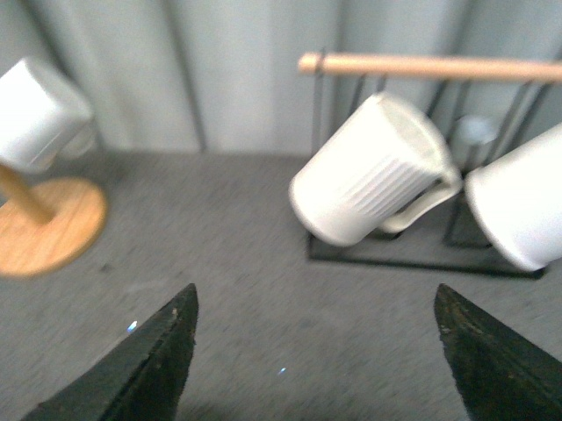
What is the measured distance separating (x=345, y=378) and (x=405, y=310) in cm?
8.1

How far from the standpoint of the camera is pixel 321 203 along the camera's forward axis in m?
0.265

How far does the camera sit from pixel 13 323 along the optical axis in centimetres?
32.2

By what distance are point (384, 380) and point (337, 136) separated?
19.4cm

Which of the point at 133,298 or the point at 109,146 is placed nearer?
the point at 133,298

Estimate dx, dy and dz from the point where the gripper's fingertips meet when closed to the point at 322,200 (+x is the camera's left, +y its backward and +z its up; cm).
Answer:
(-2.3, -16.2, 3.3)

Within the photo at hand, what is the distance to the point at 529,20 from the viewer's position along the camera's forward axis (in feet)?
1.071

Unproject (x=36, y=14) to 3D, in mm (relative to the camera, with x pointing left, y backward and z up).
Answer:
(255, -361, 209)

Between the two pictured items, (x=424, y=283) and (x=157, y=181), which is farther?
(x=157, y=181)

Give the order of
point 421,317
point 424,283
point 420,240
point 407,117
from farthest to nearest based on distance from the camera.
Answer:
point 420,240, point 424,283, point 421,317, point 407,117

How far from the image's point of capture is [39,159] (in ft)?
0.996

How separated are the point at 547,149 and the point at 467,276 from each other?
0.468ft

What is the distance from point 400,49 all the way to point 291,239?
8.65 inches

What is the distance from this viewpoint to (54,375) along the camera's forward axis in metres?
0.291

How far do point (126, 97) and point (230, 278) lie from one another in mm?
245

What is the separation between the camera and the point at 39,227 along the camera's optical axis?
380mm

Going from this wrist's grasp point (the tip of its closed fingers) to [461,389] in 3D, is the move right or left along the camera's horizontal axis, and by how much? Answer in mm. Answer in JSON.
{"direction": "right", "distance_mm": 38}

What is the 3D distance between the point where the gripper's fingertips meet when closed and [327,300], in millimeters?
230

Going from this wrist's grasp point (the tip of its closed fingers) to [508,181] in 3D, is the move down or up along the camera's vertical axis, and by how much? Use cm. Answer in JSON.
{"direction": "up", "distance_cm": 4.6}

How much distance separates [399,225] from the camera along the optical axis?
0.989 feet

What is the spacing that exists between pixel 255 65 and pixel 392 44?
139 mm

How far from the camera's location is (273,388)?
27.6cm

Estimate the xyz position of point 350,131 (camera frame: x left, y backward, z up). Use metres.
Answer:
(-0.046, -0.235, 0.056)

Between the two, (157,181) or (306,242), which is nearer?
(306,242)

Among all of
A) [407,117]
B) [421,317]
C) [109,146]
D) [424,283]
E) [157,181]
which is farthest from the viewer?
[109,146]

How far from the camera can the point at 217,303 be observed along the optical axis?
32.5 cm

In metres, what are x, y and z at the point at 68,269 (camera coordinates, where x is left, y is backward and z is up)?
(0.219, -0.356, -0.057)
